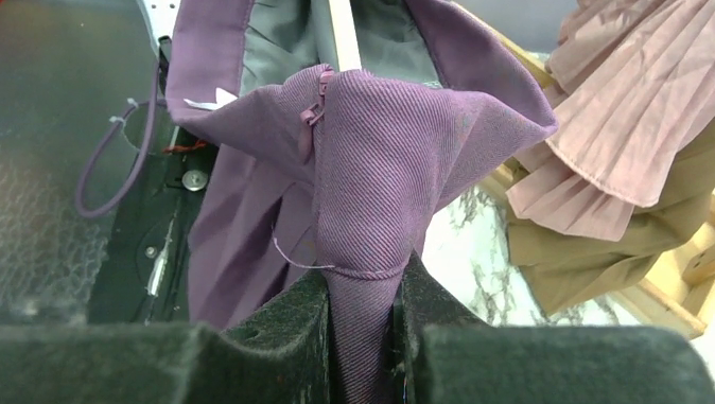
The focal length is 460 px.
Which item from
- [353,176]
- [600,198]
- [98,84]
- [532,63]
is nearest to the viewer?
[353,176]

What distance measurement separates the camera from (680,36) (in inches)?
12.01

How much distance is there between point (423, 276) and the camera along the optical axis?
0.105 meters

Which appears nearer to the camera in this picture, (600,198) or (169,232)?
(600,198)

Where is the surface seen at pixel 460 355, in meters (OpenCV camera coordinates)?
(0.007, 0.011, 0.032)

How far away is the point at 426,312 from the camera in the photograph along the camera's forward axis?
83 mm

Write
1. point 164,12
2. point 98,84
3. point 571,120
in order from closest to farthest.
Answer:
point 571,120 → point 164,12 → point 98,84

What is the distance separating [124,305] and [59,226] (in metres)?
0.126

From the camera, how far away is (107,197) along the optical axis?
55.9 centimetres

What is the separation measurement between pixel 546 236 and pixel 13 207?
615mm

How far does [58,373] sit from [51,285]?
0.557 meters

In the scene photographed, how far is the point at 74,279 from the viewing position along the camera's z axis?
50.6 cm

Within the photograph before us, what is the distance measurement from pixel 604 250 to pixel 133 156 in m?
0.582

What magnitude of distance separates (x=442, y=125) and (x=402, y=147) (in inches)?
0.44

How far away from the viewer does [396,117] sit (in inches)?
3.81

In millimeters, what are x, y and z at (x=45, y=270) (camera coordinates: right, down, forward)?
(-327, 72, 507)

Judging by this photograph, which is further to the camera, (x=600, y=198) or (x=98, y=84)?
(x=98, y=84)

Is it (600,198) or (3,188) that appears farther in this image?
(3,188)

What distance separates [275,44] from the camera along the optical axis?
0.238 metres

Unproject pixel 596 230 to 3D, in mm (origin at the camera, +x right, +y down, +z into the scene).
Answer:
(243, 29, 450)

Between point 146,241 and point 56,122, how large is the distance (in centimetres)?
21.7

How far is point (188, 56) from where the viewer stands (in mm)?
244

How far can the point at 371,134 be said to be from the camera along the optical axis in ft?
0.319
